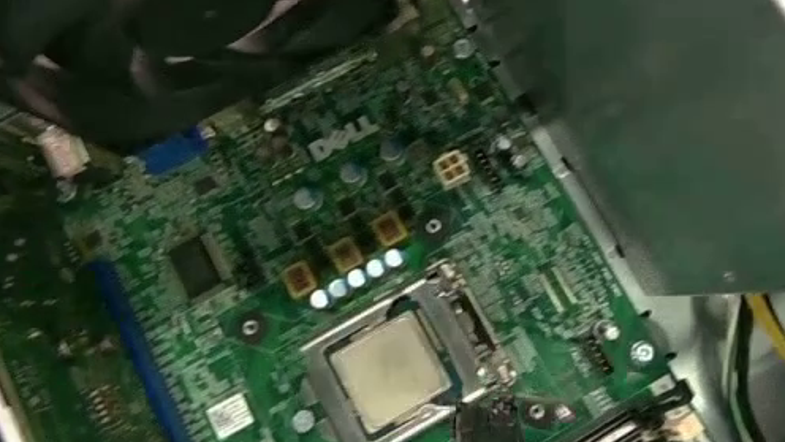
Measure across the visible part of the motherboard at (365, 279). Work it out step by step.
True size ≈ 18.2 cm
Edge pixels: (2, 380), (580, 220)
Size in pixels = √((580 − 2)² + (380 − 220)²) = 600 px
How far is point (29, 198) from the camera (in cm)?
20.2
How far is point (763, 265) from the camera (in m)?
0.146
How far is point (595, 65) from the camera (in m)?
0.178
